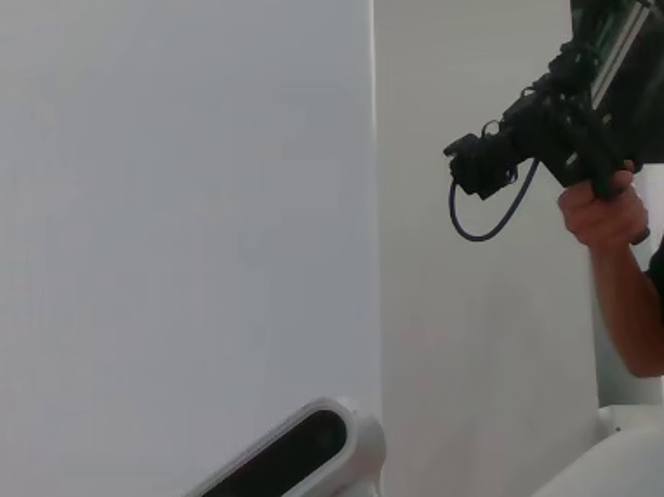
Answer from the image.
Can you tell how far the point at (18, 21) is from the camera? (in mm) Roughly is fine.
891
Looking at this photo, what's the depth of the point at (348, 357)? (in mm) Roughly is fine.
812
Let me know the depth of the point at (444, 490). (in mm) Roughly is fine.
1974
